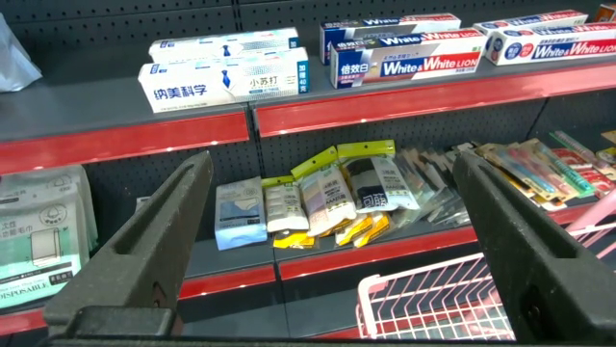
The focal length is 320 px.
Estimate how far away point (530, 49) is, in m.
0.486
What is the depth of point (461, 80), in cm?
46.5
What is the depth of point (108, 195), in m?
0.846
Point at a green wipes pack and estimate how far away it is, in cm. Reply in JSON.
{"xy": [43, 237], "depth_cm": 69.5}
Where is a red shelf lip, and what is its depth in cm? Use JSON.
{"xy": [306, 116], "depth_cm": 43.9}
